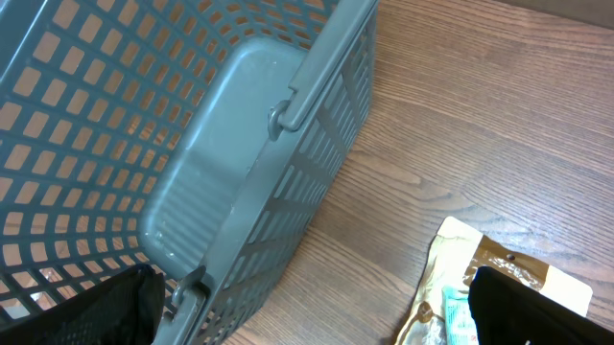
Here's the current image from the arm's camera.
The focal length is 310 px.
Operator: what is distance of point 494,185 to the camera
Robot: around 36.6 centimeters
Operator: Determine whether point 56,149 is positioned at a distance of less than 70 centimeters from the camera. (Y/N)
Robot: Y
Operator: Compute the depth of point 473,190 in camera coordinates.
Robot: around 37.1 centimeters
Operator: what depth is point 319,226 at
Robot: around 41.5 centimeters
